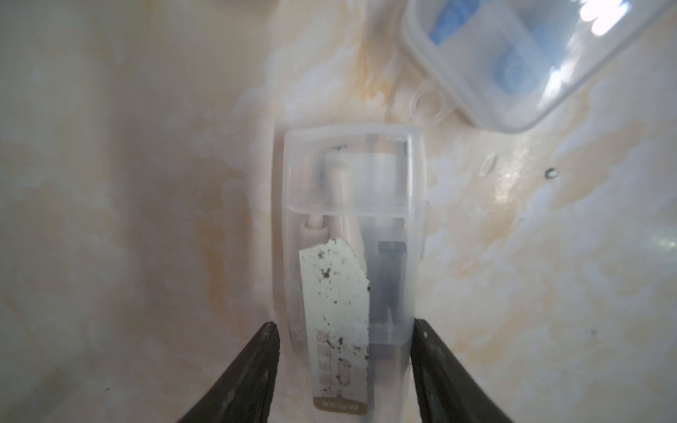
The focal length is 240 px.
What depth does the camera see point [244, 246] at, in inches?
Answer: 3.8 inches
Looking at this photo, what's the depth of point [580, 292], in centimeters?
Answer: 8.5 centimeters
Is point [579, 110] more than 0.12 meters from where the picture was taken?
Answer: no
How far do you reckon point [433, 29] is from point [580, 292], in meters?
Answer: 0.099 meters
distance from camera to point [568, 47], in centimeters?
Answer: 6.2 centimeters
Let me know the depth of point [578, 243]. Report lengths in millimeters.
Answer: 80 millimeters
